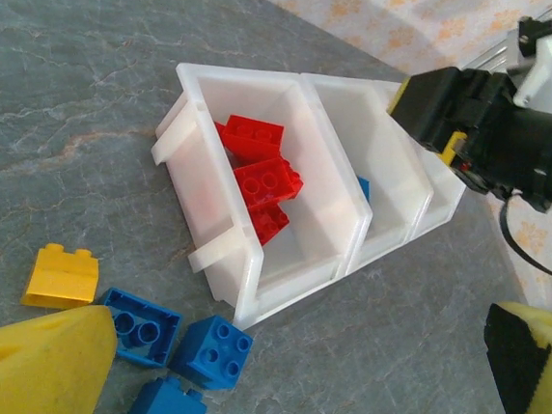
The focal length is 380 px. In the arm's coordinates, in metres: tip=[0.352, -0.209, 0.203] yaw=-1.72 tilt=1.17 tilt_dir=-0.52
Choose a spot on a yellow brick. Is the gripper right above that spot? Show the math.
Yellow brick: pixel (62, 283)
Spot straight below the gripper: (87, 384)
Offset right in the image: about -0.034 m
Offset up in the image: about 0.043 m
Image right, in the arm's axes = (cos(yaw), sin(yaw)) = (cos(-1.72), sin(-1.72)) = (-0.149, -0.989)
Image up, in the arm's axes = (-sin(yaw), cos(yaw)) = (0.989, -0.149)
Move = offset right * image right + offset up * image up = -0.034 * (-0.149, -0.989) + 0.043 * (0.989, -0.149) = (0.048, 0.027) m
Goal = tip + move = (0.352, -0.209) + (0.048, 0.027) = (0.400, -0.182) m
Length of the move = sqrt(0.048^2 + 0.027^2) = 0.055 m
Lined up (within 0.02 m)? 0.055 >= 0.02, so no
